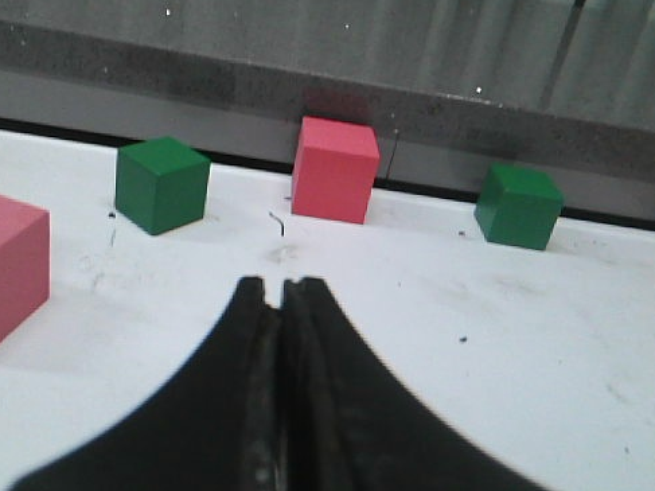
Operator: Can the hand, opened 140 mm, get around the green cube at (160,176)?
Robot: yes
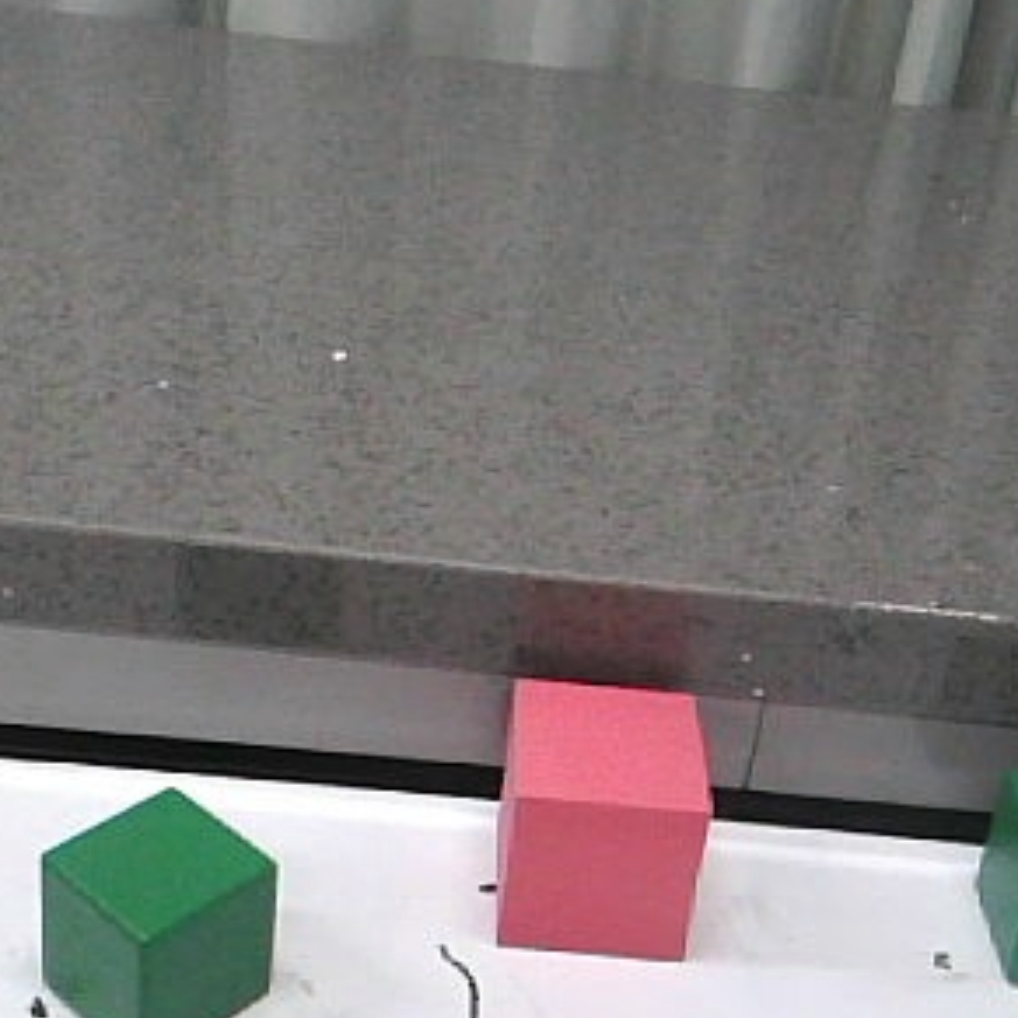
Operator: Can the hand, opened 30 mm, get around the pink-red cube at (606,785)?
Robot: no
